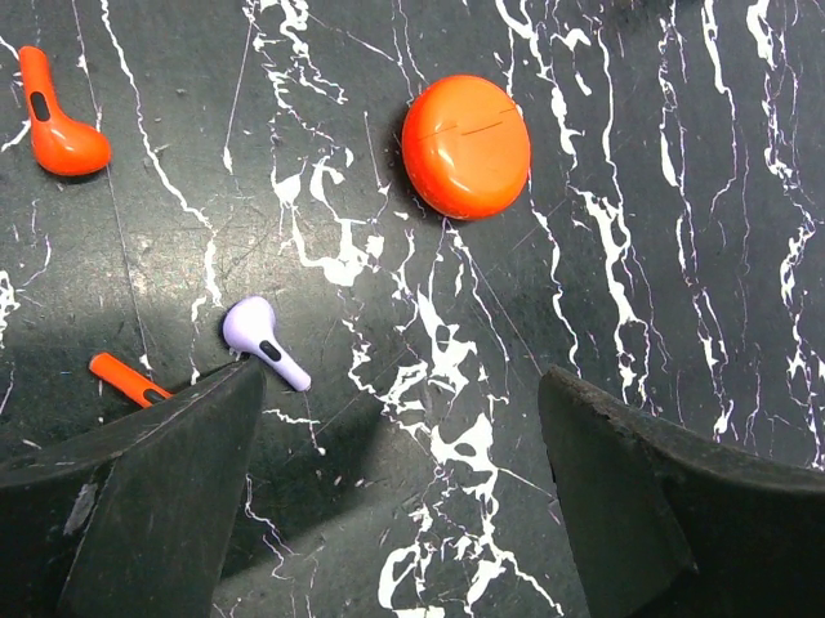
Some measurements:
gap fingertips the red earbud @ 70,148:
0.102 metres
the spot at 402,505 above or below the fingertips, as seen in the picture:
below
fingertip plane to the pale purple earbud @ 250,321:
0.011 metres
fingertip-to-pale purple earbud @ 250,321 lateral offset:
0.043 metres to the left
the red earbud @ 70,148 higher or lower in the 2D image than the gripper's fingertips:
higher
